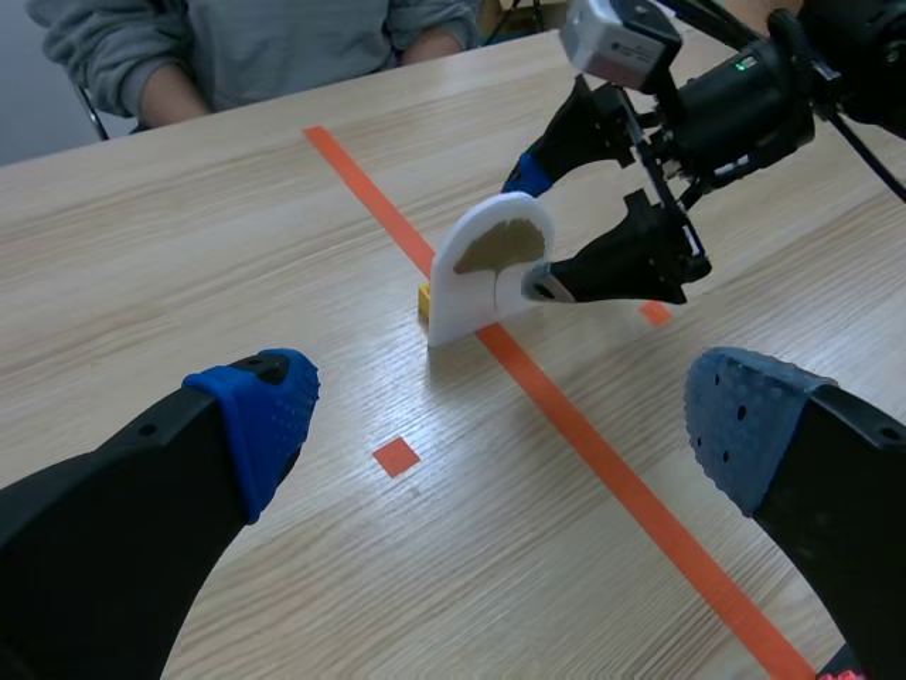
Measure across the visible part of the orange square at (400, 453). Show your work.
Physical size ≈ 2.0 cm
Edge pixels: (383, 467), (410, 446)
Size in pixels = √((410 - 383)² + (467 - 446)²) = 34 px
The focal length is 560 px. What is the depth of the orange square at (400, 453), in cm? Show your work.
Distance from the camera = focal length · physical size / size in pixels = 560 · 2.0 / 34 = 32.9 cm
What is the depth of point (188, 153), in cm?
47.9
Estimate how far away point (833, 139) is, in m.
0.576
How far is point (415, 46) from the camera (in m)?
0.692
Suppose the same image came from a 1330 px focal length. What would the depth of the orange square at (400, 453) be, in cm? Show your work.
Distance from the camera = focal length · physical size / size in pixels = 1330 · 2.0 / 34 = 78.2 cm
